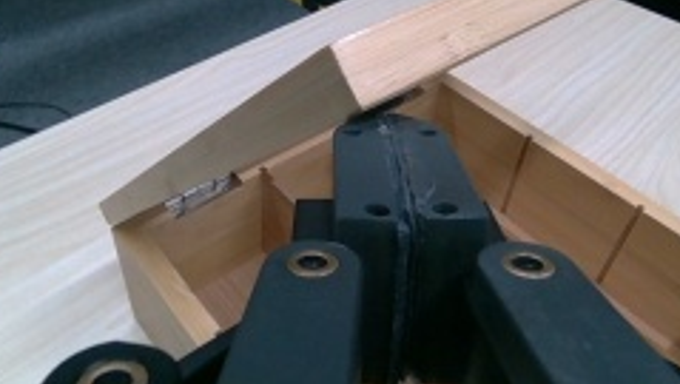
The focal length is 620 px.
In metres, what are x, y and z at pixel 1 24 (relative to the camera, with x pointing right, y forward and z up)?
(-0.988, 1.745, 0.489)

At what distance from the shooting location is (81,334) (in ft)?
1.098

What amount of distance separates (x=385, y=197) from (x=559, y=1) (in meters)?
0.076

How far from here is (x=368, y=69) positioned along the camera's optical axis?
95 mm

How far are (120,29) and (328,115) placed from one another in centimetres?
183.4

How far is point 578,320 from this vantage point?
65 millimetres

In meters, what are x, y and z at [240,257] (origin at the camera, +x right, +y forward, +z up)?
(-0.058, 0.361, -0.037)

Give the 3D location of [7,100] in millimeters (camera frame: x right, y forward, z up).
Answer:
(-820, 1491, 224)

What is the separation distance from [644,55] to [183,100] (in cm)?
42.9

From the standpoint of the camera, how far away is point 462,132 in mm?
388

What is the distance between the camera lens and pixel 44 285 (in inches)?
13.94

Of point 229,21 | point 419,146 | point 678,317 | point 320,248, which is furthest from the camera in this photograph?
point 229,21

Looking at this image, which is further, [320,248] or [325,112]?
[325,112]

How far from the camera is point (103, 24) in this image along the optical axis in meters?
1.783

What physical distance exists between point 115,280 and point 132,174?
0.089 m

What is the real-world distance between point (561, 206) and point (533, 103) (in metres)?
0.176

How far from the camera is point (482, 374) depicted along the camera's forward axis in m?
0.078

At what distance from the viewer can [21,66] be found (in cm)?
159.8

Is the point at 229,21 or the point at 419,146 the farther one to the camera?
the point at 229,21

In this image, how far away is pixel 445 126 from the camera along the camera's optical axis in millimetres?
396

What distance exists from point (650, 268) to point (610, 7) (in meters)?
0.416

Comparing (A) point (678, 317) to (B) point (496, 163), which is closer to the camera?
(A) point (678, 317)

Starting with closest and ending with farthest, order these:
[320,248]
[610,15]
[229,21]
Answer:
1. [320,248]
2. [610,15]
3. [229,21]
